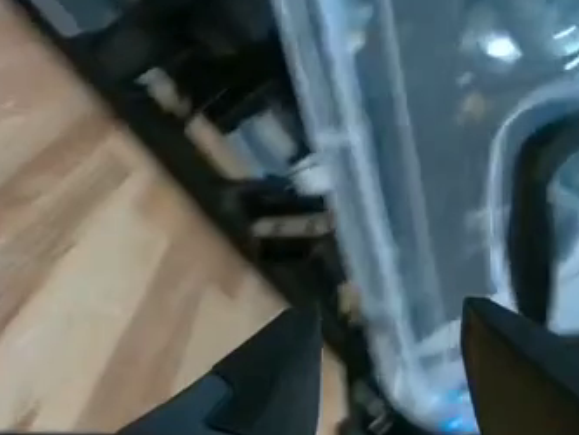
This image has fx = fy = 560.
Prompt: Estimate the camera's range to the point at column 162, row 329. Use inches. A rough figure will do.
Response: The camera is 14 in from the point at column 162, row 329.

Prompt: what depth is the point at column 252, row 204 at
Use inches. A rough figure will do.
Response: Around 13 in.

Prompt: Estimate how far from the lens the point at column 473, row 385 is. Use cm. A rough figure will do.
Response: About 9 cm from the camera.

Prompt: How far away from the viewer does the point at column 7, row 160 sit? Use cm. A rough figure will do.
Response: The point at column 7, row 160 sits about 34 cm away.

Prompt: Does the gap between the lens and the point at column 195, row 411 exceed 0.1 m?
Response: No.

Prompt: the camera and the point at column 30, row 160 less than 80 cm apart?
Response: Yes.

